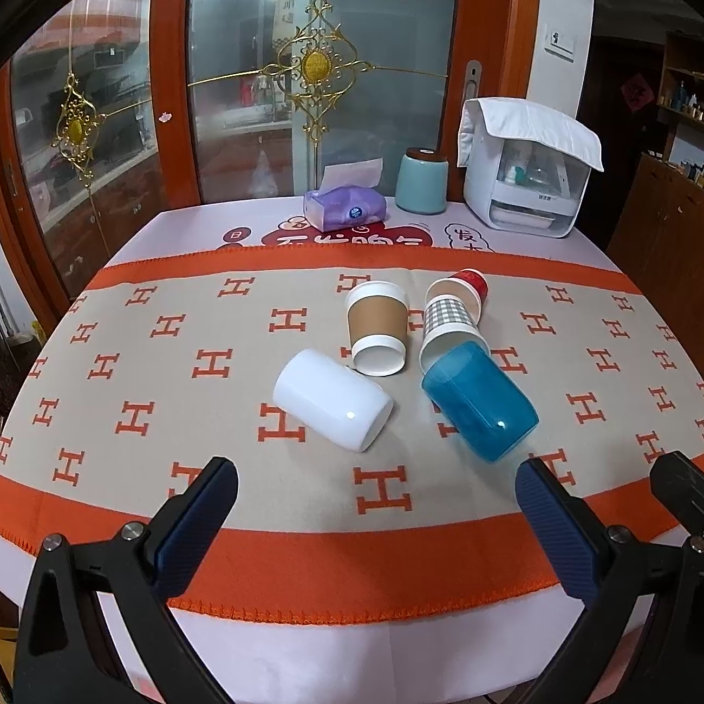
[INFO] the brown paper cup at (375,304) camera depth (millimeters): 344
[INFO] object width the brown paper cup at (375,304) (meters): 0.060
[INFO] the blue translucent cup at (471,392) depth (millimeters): 285
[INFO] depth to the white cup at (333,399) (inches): 10.8
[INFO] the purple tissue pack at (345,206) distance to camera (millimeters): 560
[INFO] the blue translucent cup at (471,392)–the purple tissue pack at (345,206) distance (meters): 0.440
